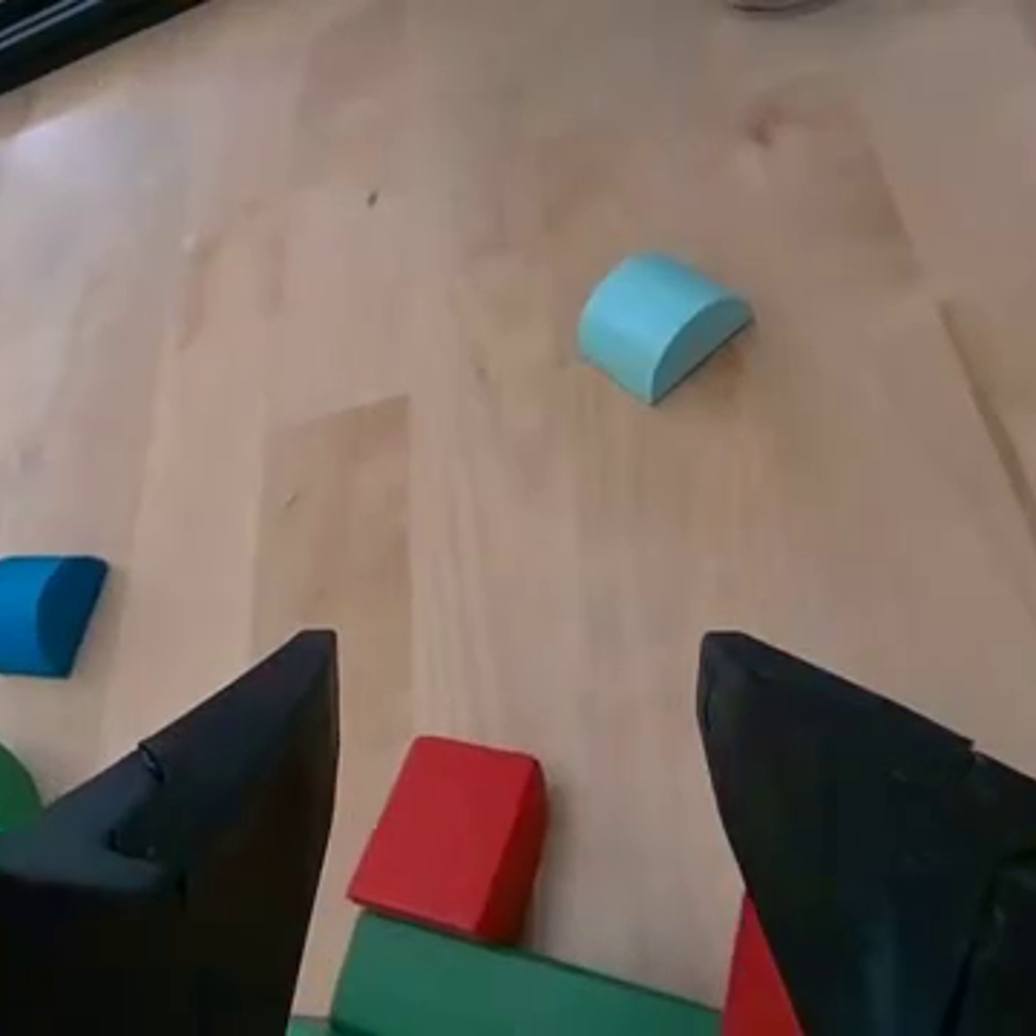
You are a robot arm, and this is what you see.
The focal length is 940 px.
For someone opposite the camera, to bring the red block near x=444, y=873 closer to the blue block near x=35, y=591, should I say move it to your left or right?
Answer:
Right.
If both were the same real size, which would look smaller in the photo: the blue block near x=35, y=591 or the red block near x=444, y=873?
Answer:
The blue block.
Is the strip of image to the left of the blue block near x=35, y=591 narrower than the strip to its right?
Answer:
Yes.
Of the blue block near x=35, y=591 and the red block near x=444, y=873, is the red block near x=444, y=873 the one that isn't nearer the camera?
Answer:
No.
